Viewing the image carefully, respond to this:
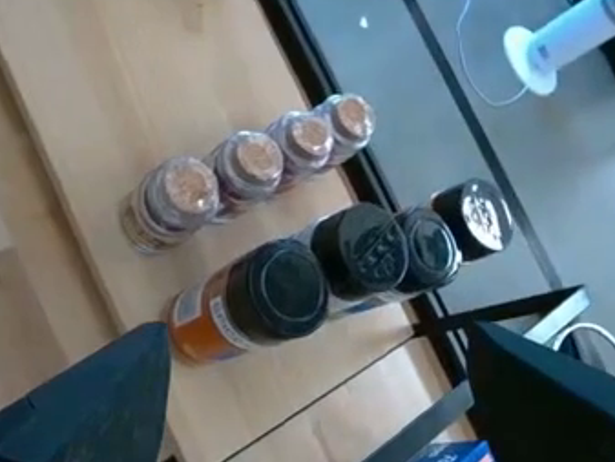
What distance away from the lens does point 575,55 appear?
2306 millimetres

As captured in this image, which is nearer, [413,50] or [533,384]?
[533,384]

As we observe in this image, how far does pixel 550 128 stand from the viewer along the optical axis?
233.0 centimetres

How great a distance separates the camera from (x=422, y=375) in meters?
0.485

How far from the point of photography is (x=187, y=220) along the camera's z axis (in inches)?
11.74

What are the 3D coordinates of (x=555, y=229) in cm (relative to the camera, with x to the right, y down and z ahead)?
(86.3, -0.5, 212.3)

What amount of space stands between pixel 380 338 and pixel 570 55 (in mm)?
2237

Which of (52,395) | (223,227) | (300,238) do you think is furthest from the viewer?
(223,227)

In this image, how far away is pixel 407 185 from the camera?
5.795ft

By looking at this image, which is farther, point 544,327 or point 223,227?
point 223,227

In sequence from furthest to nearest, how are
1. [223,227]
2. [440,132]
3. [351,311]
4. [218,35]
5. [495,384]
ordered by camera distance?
[440,132] → [218,35] → [223,227] → [351,311] → [495,384]

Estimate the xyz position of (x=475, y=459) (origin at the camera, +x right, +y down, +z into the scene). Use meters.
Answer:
(0.116, 0.160, 0.415)

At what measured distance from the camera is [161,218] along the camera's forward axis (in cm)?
30.1

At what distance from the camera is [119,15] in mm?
375

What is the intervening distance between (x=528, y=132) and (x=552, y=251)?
459 mm

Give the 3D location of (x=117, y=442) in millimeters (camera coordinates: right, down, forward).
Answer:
(-26, 29, 77)

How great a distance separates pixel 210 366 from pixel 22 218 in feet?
0.474

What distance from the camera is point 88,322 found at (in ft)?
1.139

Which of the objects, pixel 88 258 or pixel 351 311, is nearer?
pixel 88 258

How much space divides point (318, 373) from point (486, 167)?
1769mm

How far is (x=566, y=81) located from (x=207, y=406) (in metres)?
2.564

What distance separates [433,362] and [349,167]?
0.177 m

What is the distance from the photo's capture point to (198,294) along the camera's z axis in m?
0.288
